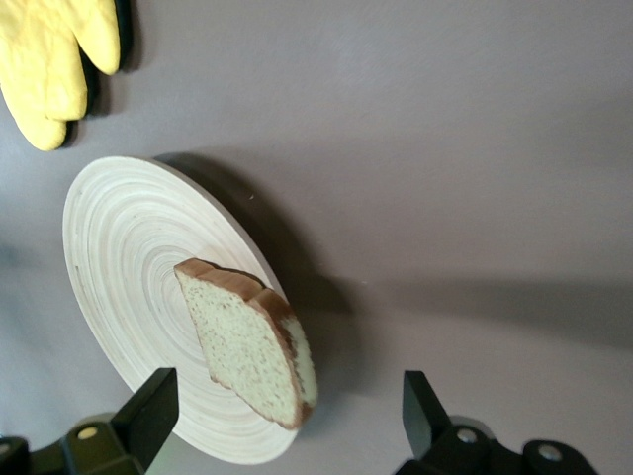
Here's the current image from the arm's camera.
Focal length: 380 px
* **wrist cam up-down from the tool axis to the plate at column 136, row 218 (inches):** 2.3 up
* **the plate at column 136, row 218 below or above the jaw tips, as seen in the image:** above
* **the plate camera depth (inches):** 13.1
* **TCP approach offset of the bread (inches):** 3.5
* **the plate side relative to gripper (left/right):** left
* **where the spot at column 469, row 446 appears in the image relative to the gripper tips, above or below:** below
